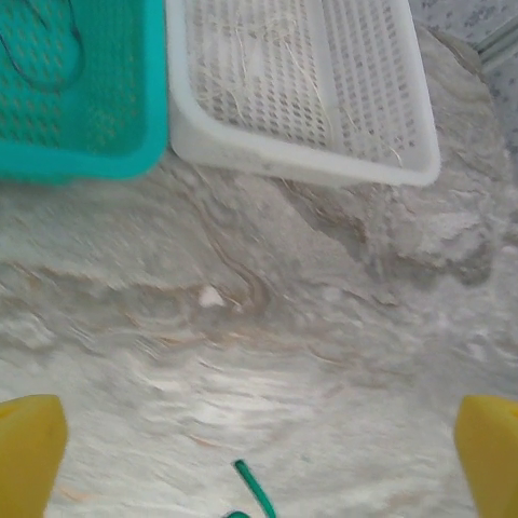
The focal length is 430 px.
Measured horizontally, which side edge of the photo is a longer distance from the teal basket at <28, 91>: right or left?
right
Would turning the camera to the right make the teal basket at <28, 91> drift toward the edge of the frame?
yes
